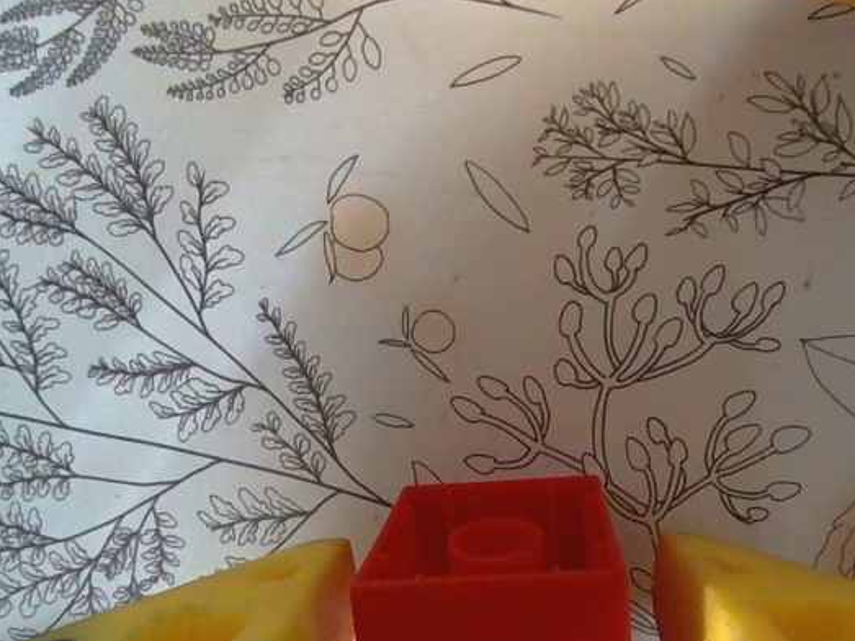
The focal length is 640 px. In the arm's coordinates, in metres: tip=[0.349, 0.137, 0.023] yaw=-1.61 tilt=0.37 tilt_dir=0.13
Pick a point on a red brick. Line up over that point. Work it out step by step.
Red brick: pixel (491, 546)
Spot straight below the gripper: (506, 568)
Gap right in the image ≈ -0.001 m
Gap up in the image ≈ 0.005 m
Image right, in the arm's axes = (cos(yaw), sin(yaw)) = (cos(-1.61), sin(-1.61)) = (-0.039, -0.999)
Image up, in the arm's axes = (-sin(yaw), cos(yaw)) = (0.999, -0.039)
Move = gap right × image right + gap up × image up = -0.001 × (-0.039, -0.999) + 0.005 × (0.999, -0.039) = (0.005, 0.001) m
New position = tip + move = (0.349, 0.137) + (0.005, 0.001) = (0.354, 0.138) m
Length of the move = √(0.005² + 0.001²) = 0.005 m
Lined up before moving (within 0.02 m)? 0.005 < 0.02, so yes
